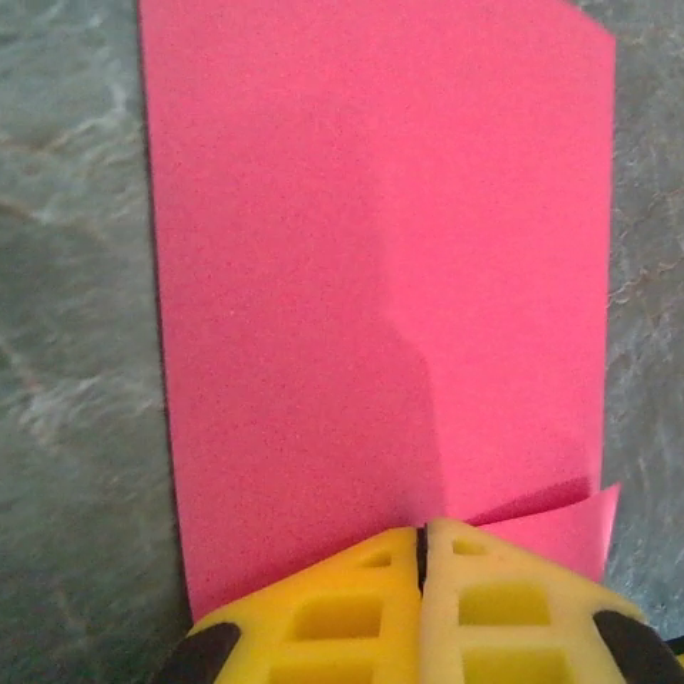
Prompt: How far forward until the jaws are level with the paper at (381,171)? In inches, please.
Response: I'd say 0.8 inches.

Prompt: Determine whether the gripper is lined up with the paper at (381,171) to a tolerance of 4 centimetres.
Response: no

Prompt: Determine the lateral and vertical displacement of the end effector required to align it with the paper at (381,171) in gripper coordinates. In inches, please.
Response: Shift 0.3 inches to the left and 2.3 inches up.

